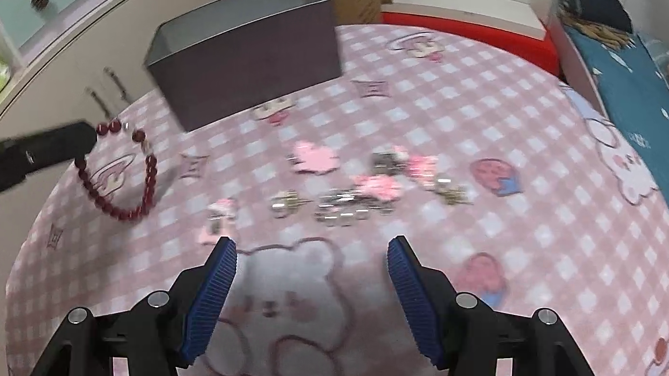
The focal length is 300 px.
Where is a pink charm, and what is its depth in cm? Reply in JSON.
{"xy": [310, 158], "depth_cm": 18.5}
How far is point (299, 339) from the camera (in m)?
0.12
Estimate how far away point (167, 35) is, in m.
0.24
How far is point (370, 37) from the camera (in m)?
0.27
